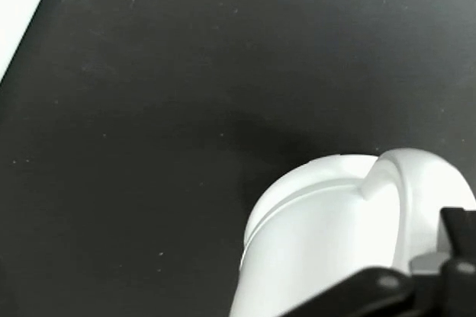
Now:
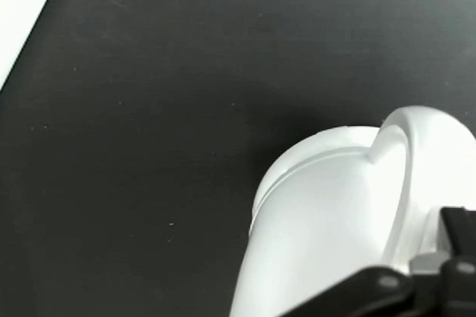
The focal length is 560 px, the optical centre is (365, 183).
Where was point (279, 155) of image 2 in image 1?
[272, 183]
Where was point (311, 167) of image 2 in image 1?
[303, 201]
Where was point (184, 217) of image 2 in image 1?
[174, 247]
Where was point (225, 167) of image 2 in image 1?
[215, 197]
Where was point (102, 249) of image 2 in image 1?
[90, 280]
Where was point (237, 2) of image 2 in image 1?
[224, 32]
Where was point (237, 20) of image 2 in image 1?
[224, 51]
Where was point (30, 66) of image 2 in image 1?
[10, 100]
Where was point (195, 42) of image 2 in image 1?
[181, 73]
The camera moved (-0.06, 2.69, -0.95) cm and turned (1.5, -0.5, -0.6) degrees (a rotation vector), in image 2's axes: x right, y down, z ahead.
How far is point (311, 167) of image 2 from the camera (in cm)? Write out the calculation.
Same point in image 1: (303, 201)
Lens distortion: small
Without the rotation = (303, 201) rotated by (-1.5, 0.5, 0.6) degrees = (308, 215)
Disparity in y = 215 - 167 = 48 px
Pixels from centre = 215 - 183 = 32 px
Depth = (focal length * move down - pixels from centre * move ahead) / disparity = (560 * 2.69 - 32 * (-0.95)) / 48 = (1506.4 - (-30.4)) / 48 = 1536.8 / 48 = 32.0 cm
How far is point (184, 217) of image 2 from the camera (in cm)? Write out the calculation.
Same point in image 1: (174, 247)
Lens distortion: small
Without the rotation = (174, 247) rotated by (-1.5, 0.5, 0.6) degrees = (178, 260)
Disparity in y = 260 - 217 = 43 px
Pixels from centre = 260 - 183 = 77 px
Depth = (focal length * move down - pixels from centre * move ahead) / disparity = (560 * 2.69 - 77 * (-0.95)) / 43 = (1506.4 - (-73.15)) / 43 = 1579.55 / 43 = 36.7 cm
